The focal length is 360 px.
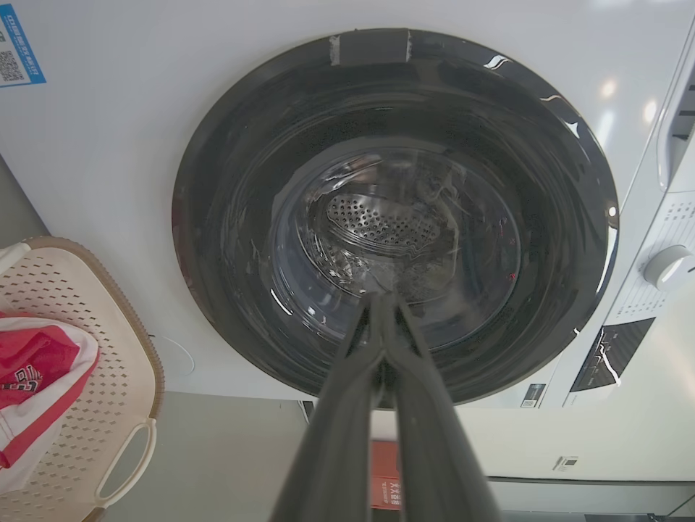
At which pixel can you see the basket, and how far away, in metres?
(106,348), 0.538 metres

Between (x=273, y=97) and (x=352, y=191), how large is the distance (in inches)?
5.46

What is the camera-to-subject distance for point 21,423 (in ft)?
1.382

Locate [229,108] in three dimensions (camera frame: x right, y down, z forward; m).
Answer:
(-0.103, -0.135, 0.330)

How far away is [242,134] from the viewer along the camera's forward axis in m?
0.352

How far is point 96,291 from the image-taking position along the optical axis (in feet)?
1.603

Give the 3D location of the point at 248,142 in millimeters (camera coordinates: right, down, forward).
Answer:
(-94, -114, 359)

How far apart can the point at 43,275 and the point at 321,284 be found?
343mm

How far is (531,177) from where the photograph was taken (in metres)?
0.348

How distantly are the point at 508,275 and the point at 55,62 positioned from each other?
1.753ft

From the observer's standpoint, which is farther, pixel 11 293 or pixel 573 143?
pixel 11 293

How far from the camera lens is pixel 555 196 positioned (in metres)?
0.351

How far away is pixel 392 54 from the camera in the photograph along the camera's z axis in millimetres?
276

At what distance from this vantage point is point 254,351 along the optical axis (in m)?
0.524

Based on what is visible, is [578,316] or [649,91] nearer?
[649,91]

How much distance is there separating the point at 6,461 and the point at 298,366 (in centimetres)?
34.5

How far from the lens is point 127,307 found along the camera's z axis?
0.510 m
